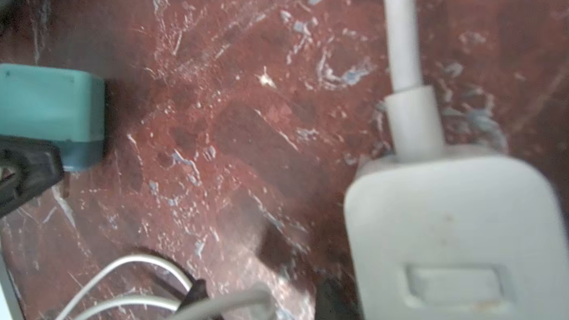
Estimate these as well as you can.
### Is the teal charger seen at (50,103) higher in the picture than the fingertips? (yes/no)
yes

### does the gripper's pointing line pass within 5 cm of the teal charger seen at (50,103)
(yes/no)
no

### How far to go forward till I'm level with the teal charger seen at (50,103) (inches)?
2.3 in

